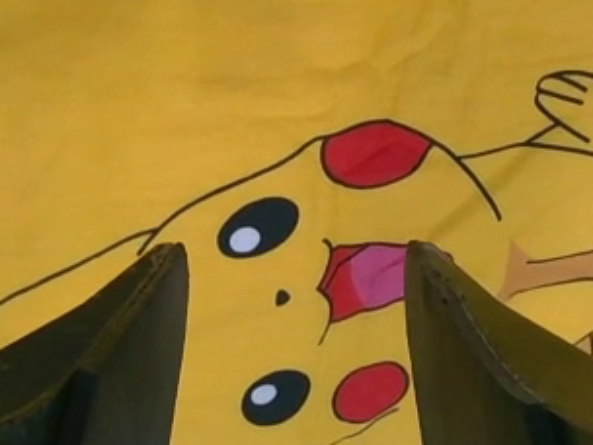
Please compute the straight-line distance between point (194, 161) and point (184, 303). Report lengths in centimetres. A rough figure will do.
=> 9 cm
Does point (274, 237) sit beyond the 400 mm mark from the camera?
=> No
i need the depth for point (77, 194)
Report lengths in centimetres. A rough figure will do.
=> 23 cm
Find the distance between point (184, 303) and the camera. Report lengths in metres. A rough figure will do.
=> 0.15 m
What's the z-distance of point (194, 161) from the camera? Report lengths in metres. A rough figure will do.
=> 0.23 m
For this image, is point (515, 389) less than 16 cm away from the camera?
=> Yes
